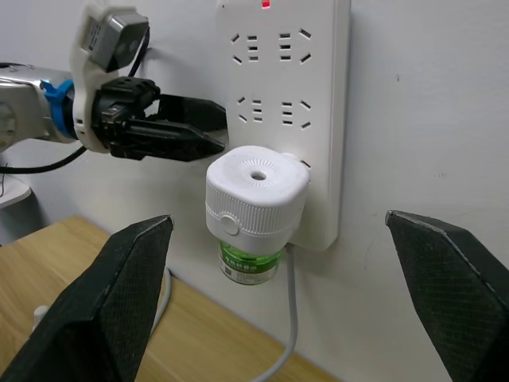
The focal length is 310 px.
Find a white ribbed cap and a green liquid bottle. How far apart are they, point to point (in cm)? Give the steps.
White ribbed cap: pixel (257, 185), depth ≈ 18.4 cm
Green liquid bottle: pixel (244, 268), depth ≈ 21.0 cm
Offset across the image ≈ 5.7 cm
Depth offset = 21.0 - 18.4 = 2.6 cm
Distance = √(offset across the image² + depth offset²) = √(5.7² + 2.6²) = 6.3 cm
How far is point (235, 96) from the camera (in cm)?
23.9
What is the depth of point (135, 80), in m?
0.260
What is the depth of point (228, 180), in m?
0.184
